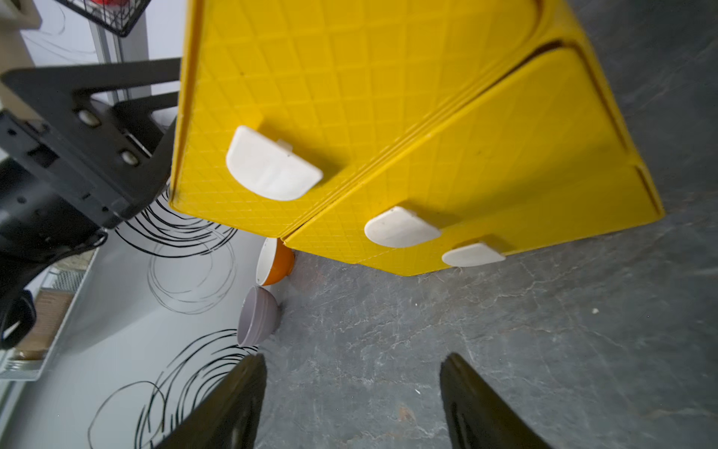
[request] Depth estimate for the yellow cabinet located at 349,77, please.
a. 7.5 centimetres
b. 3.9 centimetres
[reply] a
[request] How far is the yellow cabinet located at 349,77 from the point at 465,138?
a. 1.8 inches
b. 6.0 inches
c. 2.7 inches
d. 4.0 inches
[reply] a
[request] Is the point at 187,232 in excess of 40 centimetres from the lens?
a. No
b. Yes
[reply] b
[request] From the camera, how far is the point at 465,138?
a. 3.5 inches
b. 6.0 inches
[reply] a
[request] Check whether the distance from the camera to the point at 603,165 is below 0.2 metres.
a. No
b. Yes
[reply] b
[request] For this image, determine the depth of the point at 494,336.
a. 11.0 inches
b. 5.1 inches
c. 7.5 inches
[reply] c
